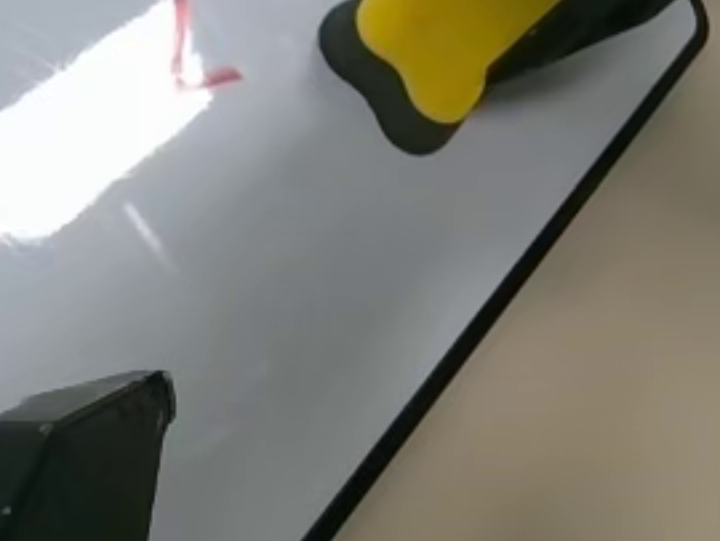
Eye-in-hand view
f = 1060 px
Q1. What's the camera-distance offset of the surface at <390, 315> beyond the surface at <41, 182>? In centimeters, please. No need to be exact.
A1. 3

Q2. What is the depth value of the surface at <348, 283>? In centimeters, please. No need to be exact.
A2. 22

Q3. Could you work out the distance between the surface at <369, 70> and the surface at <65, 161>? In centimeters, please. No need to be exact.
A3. 7

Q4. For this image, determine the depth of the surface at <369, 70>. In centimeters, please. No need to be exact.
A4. 22

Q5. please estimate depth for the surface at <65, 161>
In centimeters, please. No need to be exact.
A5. 19

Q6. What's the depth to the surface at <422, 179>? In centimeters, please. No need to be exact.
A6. 23

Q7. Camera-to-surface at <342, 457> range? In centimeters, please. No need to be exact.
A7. 21

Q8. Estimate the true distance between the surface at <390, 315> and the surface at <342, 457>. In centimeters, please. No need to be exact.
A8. 3

